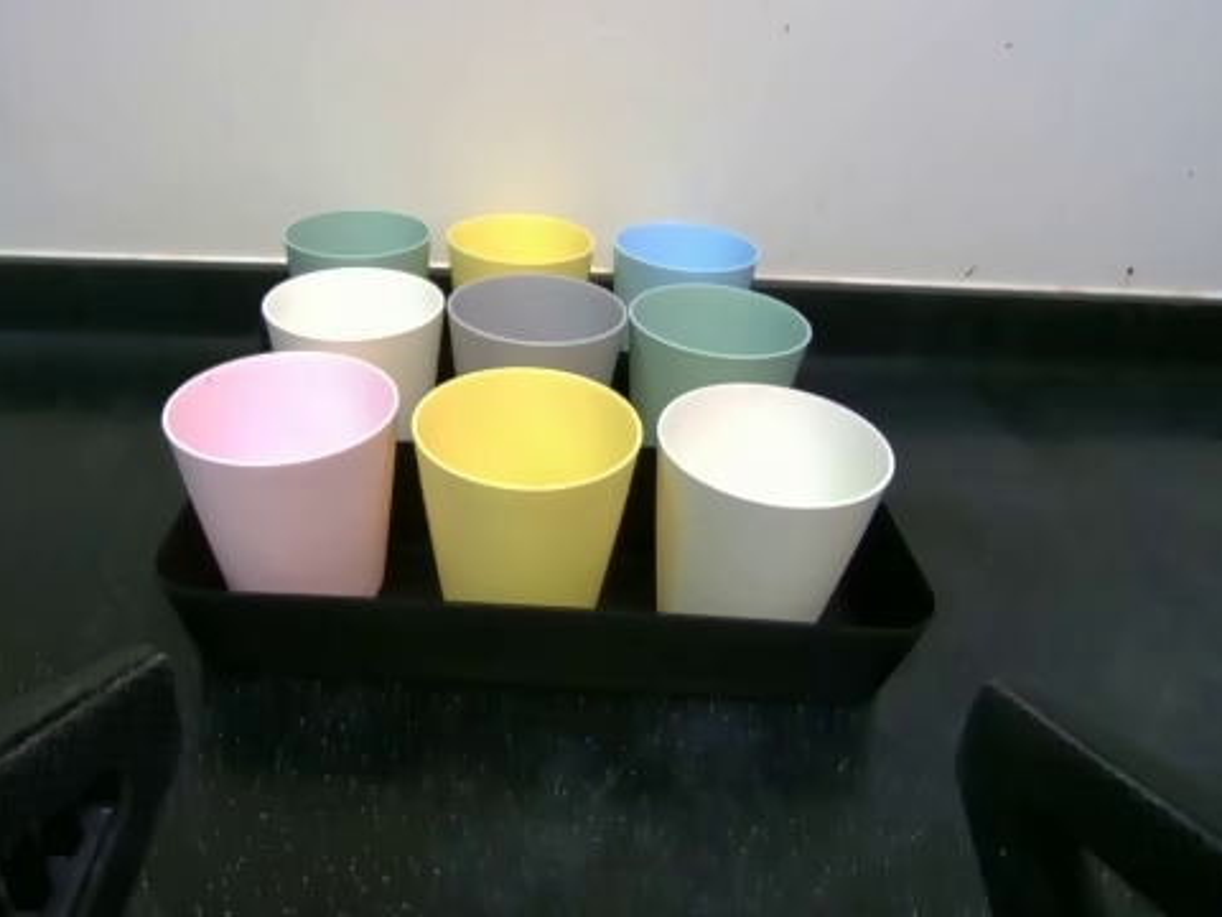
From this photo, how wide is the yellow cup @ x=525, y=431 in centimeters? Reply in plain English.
Close to 6.5 cm.
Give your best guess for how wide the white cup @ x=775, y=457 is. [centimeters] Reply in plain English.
Around 6.5 cm, I'd say.
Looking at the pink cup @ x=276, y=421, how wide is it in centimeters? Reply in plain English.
Approximately 6.6 cm.
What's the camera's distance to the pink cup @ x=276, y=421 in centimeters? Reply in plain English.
Roughly 30.3 cm.
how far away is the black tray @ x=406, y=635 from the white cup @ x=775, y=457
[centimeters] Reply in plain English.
The distance is about 14.5 cm.
